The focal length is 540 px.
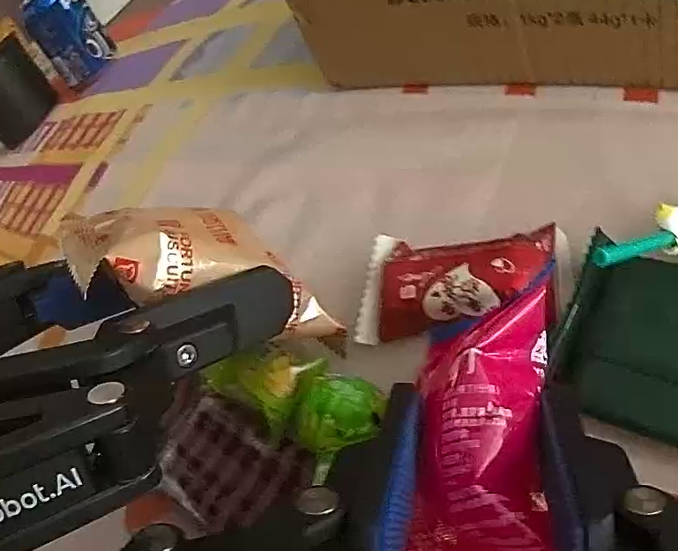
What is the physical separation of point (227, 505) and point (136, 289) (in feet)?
0.24

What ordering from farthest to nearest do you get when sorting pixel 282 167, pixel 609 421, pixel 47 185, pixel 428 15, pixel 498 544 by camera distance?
pixel 47 185, pixel 282 167, pixel 428 15, pixel 609 421, pixel 498 544

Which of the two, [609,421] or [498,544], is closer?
[498,544]

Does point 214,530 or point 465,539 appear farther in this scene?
point 214,530

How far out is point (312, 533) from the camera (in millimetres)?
74

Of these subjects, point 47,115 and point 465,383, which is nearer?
point 465,383

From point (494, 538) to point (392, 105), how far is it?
0.628 feet

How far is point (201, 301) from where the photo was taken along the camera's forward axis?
123mm

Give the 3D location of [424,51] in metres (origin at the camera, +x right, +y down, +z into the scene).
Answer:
(0.032, -0.093, 0.211)

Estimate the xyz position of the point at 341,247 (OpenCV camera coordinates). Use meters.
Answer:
(0.001, -0.010, 0.201)

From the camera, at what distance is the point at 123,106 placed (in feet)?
1.28

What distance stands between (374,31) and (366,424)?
0.525 feet

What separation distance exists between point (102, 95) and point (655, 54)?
1.430 ft

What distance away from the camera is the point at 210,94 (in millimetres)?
325

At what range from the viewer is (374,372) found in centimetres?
16.5

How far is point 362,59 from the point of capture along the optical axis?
0.23m

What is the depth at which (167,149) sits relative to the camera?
30.8 centimetres

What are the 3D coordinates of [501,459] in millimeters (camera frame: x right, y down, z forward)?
(30, 36, 97)

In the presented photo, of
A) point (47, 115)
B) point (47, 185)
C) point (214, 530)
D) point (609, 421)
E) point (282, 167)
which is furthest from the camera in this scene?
point (47, 115)

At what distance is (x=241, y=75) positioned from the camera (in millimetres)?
323

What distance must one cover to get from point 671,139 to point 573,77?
49 millimetres

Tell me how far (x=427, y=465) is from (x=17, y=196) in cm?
43.7

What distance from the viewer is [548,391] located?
10.5 cm
